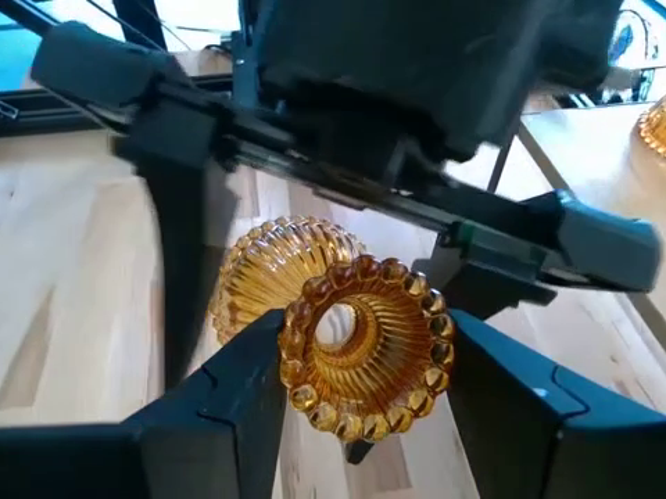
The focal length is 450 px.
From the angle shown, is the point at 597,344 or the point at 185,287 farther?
the point at 597,344

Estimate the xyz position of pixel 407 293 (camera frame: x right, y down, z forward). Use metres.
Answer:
(0.016, 0.010, 0.099)

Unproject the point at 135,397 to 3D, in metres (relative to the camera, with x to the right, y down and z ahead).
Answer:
(-0.154, 0.115, 0.344)

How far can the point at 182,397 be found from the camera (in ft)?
0.210

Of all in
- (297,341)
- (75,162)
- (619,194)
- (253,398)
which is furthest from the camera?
(75,162)

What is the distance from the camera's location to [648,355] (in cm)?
37.2

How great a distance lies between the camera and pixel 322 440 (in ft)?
1.069

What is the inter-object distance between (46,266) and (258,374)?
43.8 centimetres

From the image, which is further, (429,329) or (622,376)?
(622,376)

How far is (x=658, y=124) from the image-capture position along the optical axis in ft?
1.008

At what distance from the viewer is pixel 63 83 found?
11.8cm

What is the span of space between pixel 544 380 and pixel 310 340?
0.046 metres

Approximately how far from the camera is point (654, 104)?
0.322 meters

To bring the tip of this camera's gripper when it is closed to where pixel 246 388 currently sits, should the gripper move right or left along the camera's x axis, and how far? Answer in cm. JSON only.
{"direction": "left", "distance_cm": 2.2}

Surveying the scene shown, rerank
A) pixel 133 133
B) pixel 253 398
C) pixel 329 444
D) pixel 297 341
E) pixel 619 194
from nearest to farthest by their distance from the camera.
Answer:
pixel 253 398 → pixel 297 341 → pixel 133 133 → pixel 619 194 → pixel 329 444

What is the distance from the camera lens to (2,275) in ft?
1.367

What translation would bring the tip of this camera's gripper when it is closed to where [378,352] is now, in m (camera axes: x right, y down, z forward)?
(0.002, 0.006, 0.000)

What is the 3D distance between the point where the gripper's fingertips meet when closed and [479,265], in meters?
0.040

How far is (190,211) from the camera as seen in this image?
0.130m

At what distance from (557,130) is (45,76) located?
0.316 metres

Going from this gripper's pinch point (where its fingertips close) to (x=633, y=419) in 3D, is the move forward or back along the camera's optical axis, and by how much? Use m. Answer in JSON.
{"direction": "back", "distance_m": 0.051}

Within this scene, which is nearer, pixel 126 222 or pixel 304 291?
pixel 304 291

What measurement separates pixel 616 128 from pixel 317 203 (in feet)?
0.904

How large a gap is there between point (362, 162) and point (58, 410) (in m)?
0.339

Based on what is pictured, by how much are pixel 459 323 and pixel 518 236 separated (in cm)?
5.7

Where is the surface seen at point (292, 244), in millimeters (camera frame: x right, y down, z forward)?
(-16, -2, 171)

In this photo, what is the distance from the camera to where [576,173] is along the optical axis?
0.963 feet
